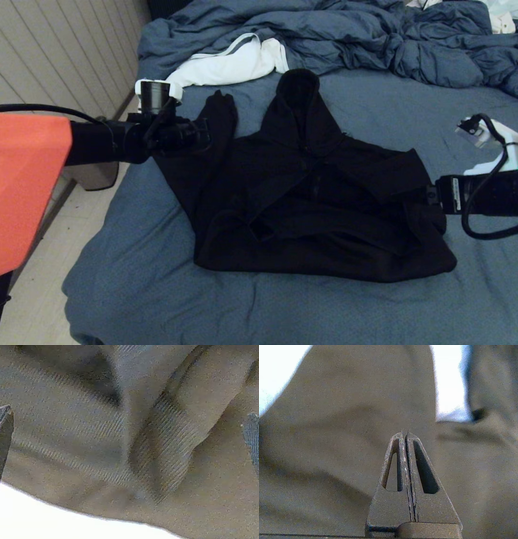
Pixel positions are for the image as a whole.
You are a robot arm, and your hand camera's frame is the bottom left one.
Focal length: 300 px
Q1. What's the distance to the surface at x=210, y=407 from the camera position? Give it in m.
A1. approximately 0.170 metres

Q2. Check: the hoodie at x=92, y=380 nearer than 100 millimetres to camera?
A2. no

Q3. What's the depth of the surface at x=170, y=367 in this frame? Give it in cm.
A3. approximately 15.6 centimetres

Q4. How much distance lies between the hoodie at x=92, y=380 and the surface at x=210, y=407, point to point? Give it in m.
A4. approximately 0.091 metres

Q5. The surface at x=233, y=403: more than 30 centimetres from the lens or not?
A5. no

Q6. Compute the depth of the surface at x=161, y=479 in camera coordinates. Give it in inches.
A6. approximately 7.2 inches

